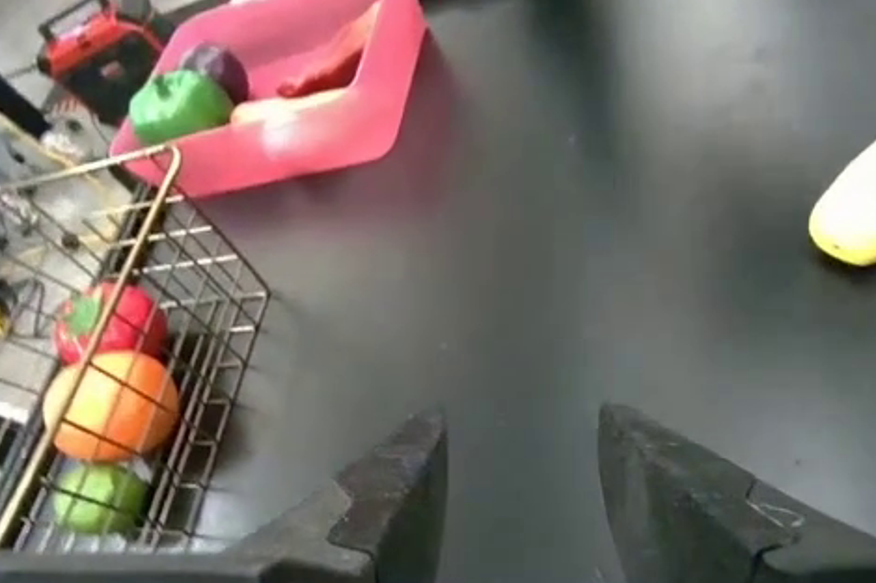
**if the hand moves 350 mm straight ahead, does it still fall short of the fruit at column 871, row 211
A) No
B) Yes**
A)

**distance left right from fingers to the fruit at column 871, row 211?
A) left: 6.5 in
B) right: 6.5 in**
B)

